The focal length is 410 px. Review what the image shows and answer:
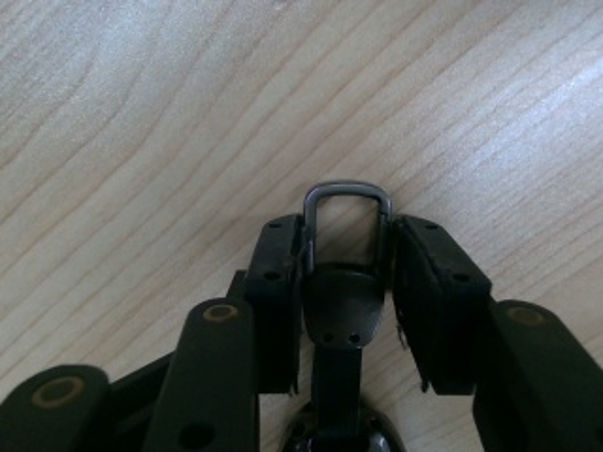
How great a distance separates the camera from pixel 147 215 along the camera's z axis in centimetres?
10.6

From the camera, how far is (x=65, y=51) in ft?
0.307

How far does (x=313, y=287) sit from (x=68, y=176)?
68 mm

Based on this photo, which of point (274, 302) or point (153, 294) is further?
point (153, 294)

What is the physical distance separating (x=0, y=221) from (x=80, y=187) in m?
0.024

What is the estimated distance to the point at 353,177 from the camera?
10.1cm

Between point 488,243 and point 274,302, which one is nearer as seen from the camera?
point 274,302

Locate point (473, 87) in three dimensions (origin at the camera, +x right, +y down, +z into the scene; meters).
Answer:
(0.040, -0.032, 0.093)

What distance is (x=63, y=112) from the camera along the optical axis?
0.098 meters

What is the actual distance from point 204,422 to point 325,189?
6.4 cm

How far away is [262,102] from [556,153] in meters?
0.072

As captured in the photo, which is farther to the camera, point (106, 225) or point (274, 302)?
point (106, 225)

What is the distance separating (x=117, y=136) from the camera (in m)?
0.099

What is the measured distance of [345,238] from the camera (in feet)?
0.304

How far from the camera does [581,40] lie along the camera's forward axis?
8.9 cm

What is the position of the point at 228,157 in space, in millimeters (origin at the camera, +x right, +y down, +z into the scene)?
(-18, -17, 100)

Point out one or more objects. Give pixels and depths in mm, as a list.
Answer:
- black key fob [342, 313]: 89 mm

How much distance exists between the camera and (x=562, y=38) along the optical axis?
0.089m
